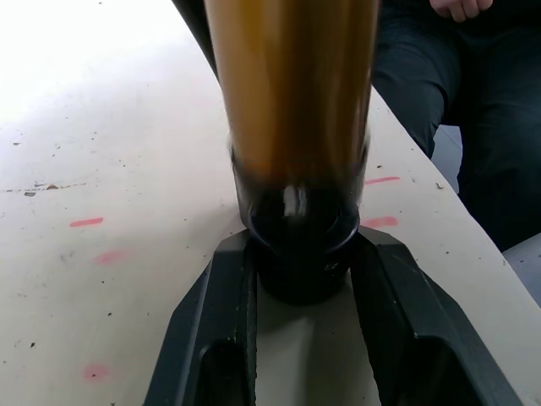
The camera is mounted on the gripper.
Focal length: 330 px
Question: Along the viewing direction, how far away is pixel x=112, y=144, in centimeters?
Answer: 14.8

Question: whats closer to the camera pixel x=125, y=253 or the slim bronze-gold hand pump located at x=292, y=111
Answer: slim bronze-gold hand pump located at x=292, y=111

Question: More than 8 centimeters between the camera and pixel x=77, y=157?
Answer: yes

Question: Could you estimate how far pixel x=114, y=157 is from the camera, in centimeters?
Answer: 14.1

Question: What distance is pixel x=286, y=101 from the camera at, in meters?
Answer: 0.056

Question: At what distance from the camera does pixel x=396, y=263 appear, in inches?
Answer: 2.7

